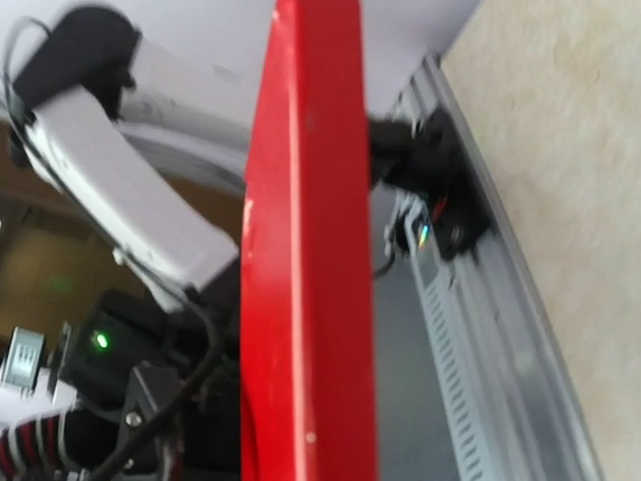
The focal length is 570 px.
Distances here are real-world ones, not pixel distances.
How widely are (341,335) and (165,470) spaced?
16.2cm

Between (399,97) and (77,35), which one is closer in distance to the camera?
(77,35)

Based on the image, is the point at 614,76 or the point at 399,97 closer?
the point at 614,76

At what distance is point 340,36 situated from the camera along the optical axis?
0.09m

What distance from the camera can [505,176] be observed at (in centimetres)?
52.0

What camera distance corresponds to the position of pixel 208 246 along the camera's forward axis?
40.2 cm

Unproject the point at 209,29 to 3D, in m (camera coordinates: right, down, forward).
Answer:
(-0.147, -0.279, 0.721)

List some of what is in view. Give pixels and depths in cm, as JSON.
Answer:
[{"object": "lid", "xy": [308, 245], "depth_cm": 8.2}]

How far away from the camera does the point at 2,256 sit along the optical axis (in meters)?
3.87

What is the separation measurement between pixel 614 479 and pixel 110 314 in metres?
0.34

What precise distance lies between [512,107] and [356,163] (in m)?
0.50

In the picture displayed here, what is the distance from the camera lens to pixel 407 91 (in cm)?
75.9

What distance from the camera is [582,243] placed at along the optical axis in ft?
1.34

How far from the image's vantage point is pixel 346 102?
0.09 m

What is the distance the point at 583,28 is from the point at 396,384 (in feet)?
1.29

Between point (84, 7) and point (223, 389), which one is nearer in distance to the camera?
point (223, 389)

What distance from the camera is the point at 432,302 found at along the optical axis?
0.57 m

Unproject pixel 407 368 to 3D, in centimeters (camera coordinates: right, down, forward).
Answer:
(9.0, 13.2, 57.9)
